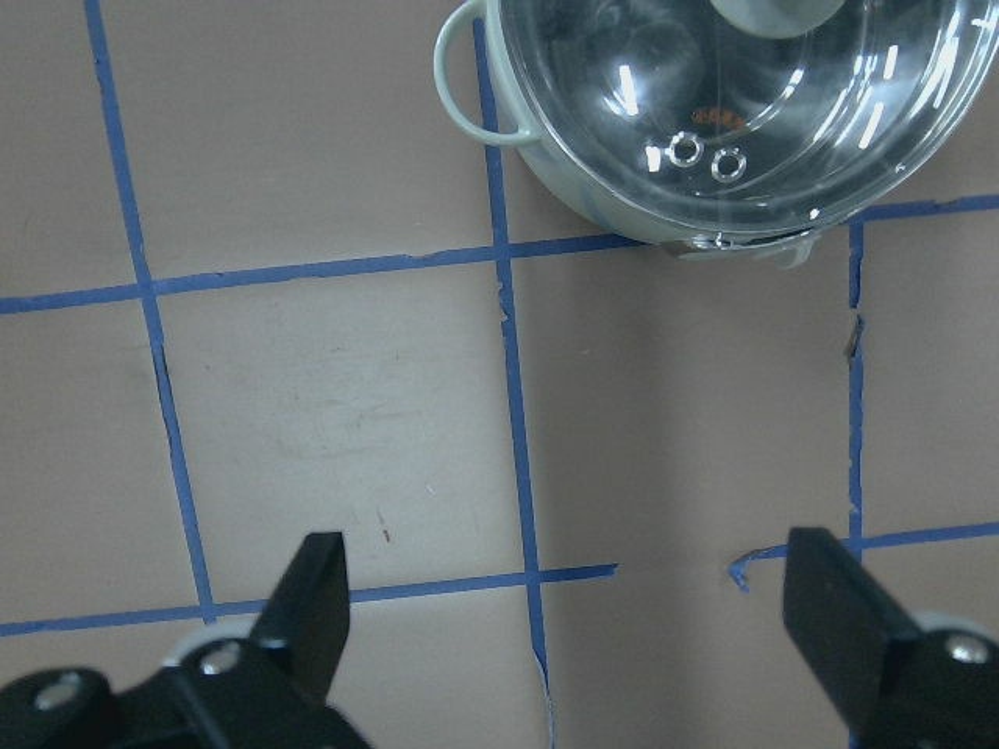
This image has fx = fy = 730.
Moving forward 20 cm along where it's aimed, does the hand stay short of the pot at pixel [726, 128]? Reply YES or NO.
YES
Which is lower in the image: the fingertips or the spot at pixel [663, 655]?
the spot at pixel [663, 655]
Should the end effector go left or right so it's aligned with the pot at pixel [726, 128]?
right
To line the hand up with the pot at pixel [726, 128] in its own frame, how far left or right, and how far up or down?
10.9 cm to the right and 12.3 cm up
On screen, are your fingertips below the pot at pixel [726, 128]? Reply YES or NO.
YES
